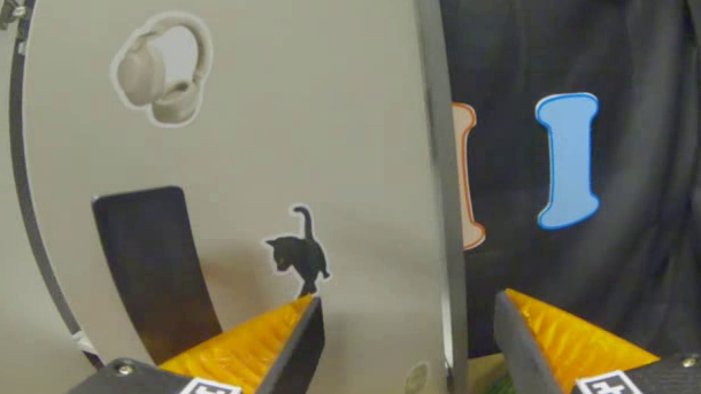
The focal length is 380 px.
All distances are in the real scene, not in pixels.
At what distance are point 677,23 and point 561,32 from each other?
1.360 ft

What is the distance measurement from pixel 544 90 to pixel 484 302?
0.520m

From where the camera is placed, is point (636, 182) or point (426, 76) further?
point (636, 182)

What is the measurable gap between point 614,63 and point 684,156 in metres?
0.359

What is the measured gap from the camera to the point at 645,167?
2.156ft

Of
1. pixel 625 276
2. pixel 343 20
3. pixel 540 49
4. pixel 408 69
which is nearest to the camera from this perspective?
pixel 343 20

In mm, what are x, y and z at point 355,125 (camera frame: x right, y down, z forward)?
(3, -49, 218)

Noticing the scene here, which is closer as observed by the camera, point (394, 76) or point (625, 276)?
point (394, 76)

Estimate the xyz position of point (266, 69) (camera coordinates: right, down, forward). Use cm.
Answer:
(-4.4, -7.0, 16.9)

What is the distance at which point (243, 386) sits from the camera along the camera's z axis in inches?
3.53

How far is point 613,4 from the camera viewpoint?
0.562 m

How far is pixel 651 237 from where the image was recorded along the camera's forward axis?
0.702m

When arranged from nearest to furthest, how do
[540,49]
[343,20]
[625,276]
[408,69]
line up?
[343,20], [408,69], [540,49], [625,276]

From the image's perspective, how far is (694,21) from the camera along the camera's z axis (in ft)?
1.768

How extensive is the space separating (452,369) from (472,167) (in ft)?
1.434

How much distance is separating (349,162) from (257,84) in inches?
3.07

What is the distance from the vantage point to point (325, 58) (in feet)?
0.639

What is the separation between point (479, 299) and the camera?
0.725 meters

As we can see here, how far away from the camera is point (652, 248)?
2.331ft

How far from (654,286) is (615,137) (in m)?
0.527

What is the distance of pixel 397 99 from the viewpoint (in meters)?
0.243

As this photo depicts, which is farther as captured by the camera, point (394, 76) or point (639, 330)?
point (639, 330)

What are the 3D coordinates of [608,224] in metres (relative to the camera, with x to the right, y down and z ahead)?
(0.583, 0.095, 0.693)
